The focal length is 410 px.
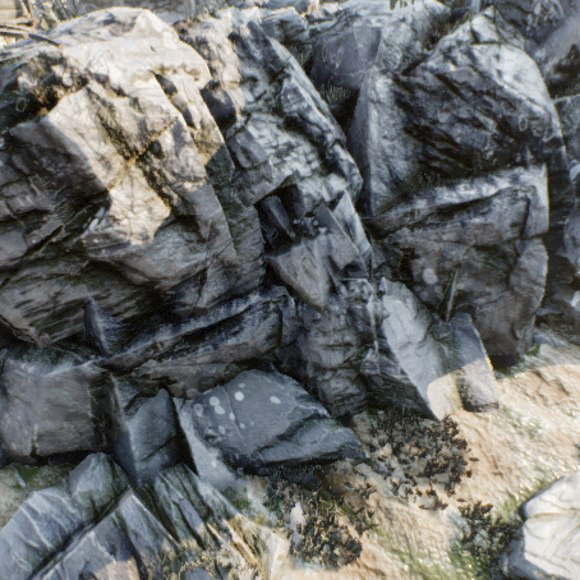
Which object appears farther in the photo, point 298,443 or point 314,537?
point 298,443

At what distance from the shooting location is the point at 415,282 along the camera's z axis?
32.4 feet

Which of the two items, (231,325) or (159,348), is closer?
(159,348)

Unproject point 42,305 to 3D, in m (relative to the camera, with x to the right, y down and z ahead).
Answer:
(-4.20, 0.28, 6.61)

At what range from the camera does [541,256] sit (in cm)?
991

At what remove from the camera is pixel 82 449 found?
26.1 feet

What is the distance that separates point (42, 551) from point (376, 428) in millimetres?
6881

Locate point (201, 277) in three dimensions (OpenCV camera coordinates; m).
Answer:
(-1.67, -0.20, 7.51)

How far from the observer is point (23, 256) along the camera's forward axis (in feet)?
20.1

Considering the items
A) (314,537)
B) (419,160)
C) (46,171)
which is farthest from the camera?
(419,160)

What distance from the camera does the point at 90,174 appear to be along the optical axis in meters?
5.80

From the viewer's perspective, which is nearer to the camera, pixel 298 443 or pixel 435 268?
pixel 298 443

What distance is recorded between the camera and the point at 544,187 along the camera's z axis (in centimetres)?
986

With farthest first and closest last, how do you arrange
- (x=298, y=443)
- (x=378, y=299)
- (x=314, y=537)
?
(x=378, y=299) > (x=298, y=443) > (x=314, y=537)

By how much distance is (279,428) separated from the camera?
8.37m

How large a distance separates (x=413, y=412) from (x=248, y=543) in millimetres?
4537

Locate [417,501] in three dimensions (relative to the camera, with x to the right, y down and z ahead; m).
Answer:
(2.51, 4.23, 8.00)

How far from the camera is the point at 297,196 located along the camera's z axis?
25.3 ft

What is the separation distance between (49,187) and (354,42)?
6805 mm

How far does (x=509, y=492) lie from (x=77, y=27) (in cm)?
1124

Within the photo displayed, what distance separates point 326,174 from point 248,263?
2.40m

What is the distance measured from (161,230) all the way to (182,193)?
0.69 m

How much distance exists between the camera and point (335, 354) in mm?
8534
